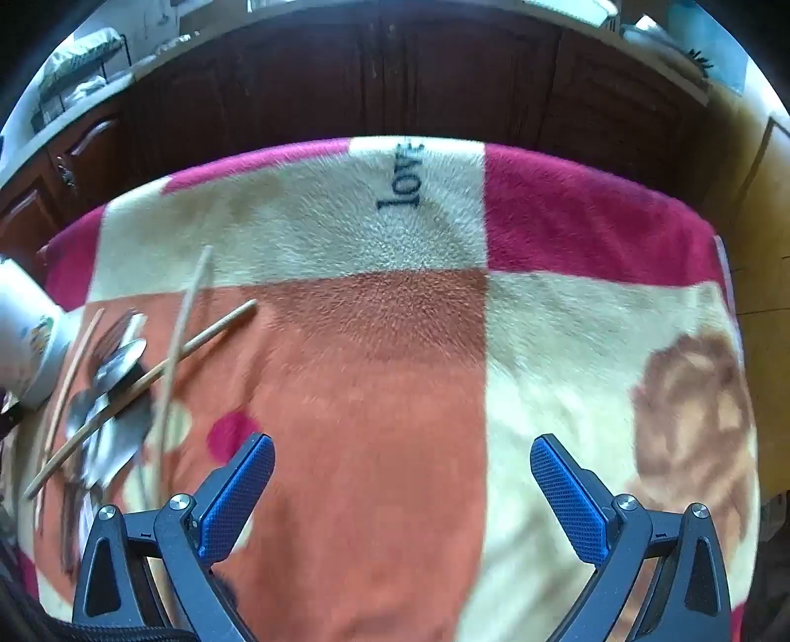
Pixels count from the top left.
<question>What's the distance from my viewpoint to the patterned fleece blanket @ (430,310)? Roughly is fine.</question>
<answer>Approx. 14 centimetres.</answer>
